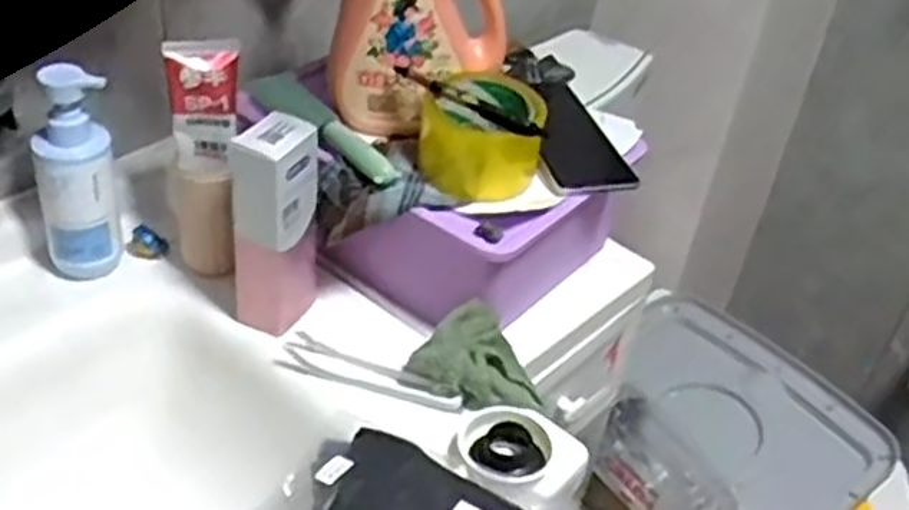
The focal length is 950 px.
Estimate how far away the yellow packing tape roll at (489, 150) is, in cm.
77.7
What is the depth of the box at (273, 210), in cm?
74.0
